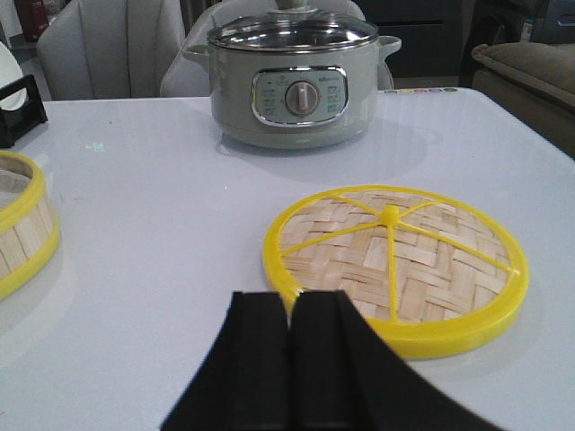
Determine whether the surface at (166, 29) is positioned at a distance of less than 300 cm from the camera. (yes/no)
Yes.

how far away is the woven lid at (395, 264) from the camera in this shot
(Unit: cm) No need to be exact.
34 cm.

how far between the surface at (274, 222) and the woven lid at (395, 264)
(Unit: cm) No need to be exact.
I get 13 cm.

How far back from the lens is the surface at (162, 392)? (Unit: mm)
289 mm.

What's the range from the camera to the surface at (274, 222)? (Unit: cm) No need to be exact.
Approximately 43 cm.

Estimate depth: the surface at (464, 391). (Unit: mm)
Approximately 284 mm.

